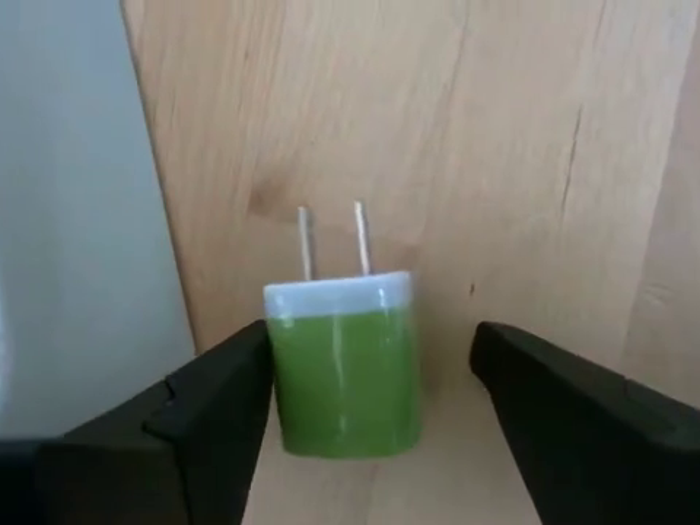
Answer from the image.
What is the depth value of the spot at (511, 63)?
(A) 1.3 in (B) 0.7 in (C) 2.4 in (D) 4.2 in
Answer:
D
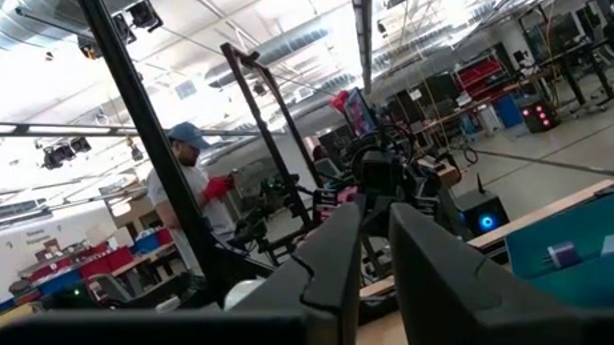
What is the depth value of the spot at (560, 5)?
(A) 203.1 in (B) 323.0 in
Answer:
A
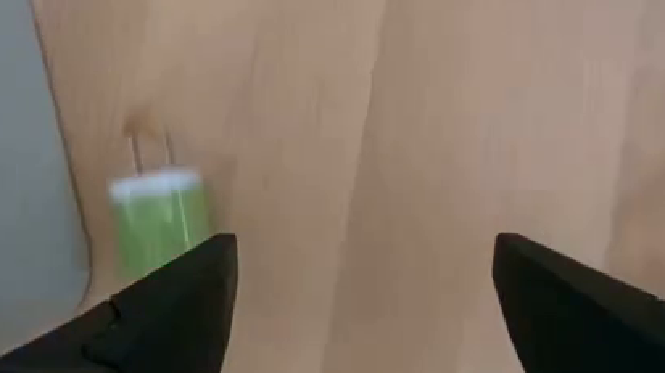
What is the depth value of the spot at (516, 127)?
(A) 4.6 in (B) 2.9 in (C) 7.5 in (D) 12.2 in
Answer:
C
